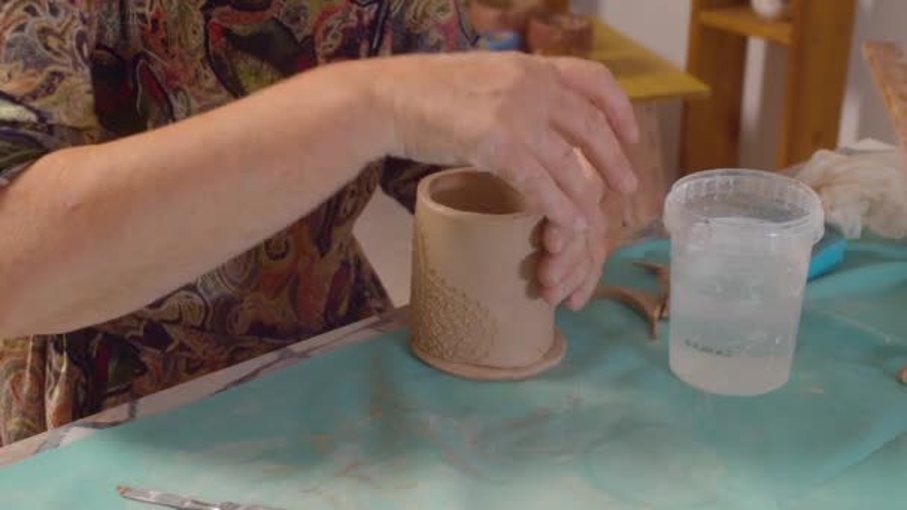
true length of the container rim at (x=770, y=230) (centimetres): 10.0
the clay mug at (x=479, y=281) width, estimated (centimetres): 8.2
the plastic container real width (centimetres): 8.5
lens-to-clay mug at (x=479, y=281) distance (centimetres): 102.2
object length the plastic container (centimetres): 14.5
the container rim at (x=770, y=230) range from camera (centimetres): 101.1
the clay mug at (x=479, y=281) longest visible dimension (centimetres): 13.9
